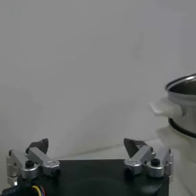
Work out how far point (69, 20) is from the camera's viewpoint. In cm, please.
Roughly 60.5 centimetres
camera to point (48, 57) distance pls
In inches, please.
Roughly 24.6 inches
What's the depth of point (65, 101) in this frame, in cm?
Roughly 65.6 centimetres
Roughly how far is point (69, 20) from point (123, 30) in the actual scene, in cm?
Roughly 17.6 centimetres
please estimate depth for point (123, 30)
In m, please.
Roughly 0.621 metres
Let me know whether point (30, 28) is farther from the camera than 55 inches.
Nope
